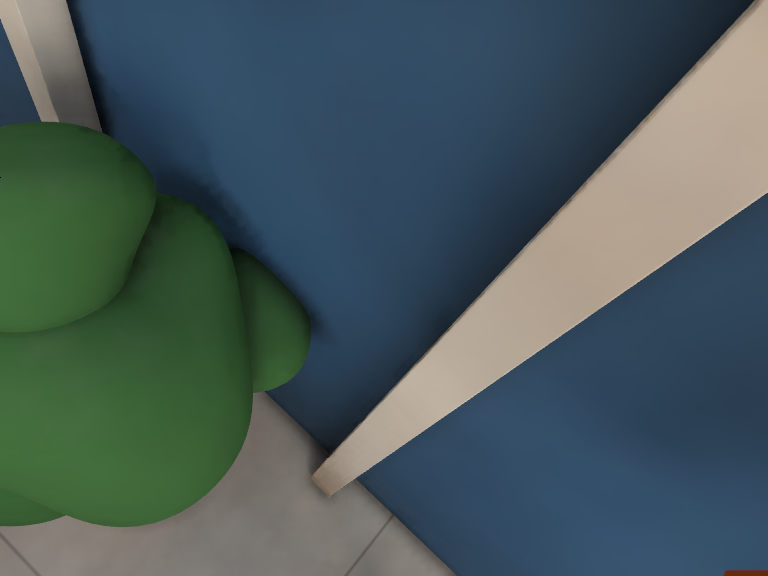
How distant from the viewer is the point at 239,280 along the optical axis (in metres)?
0.855

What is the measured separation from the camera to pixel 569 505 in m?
0.742

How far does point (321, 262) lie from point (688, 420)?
44.6 cm

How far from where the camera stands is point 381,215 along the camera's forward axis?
0.600m

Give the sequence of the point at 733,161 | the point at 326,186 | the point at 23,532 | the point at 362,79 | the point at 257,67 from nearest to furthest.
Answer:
the point at 733,161 < the point at 362,79 < the point at 257,67 < the point at 326,186 < the point at 23,532

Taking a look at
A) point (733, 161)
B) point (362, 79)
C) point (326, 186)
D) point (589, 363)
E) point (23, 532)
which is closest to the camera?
point (733, 161)

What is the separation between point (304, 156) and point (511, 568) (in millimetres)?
817

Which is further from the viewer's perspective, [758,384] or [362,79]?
[362,79]

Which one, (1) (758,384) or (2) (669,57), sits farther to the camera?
(1) (758,384)

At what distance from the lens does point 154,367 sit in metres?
0.651

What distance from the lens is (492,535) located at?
1.001 meters

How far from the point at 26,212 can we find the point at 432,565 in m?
1.119

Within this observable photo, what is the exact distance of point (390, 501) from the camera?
1.291m

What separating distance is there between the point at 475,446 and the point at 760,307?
19.27 inches

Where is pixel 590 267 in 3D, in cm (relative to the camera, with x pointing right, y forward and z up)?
(12.4, 35.8, 1.2)

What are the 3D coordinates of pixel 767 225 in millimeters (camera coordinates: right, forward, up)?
(221, 345, 36)

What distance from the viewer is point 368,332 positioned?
2.629ft

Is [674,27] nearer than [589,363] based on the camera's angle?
Yes

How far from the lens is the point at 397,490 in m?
1.200

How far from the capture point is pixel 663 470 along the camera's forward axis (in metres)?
0.565

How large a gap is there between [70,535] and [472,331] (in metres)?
1.084

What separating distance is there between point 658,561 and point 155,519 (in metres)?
0.592

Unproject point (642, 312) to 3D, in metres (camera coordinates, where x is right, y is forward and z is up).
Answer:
(0.196, 0.452, -0.019)
